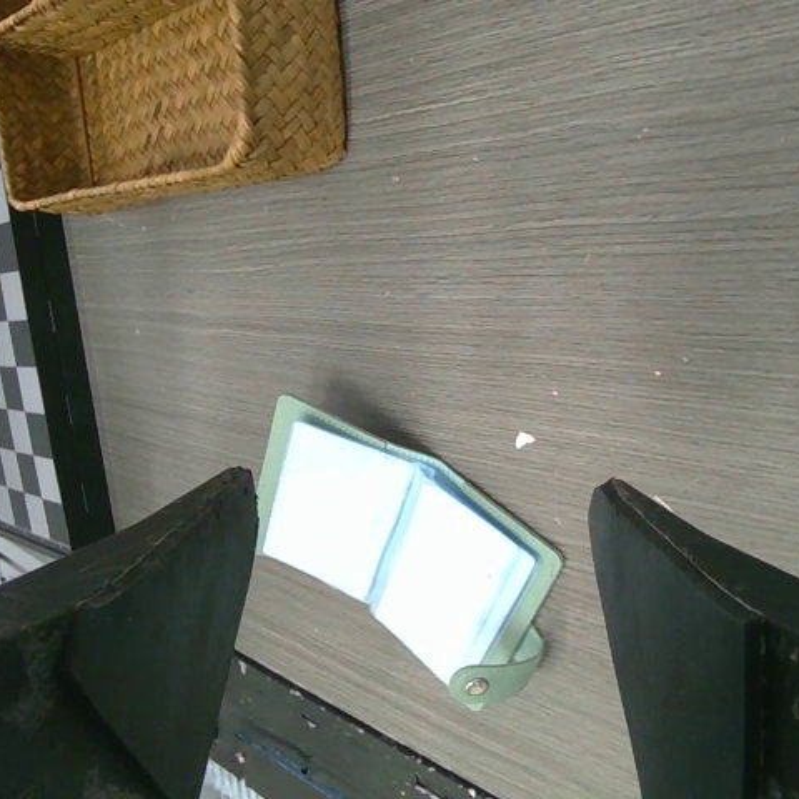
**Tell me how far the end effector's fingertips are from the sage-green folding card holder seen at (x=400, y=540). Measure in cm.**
21.7 centimetres

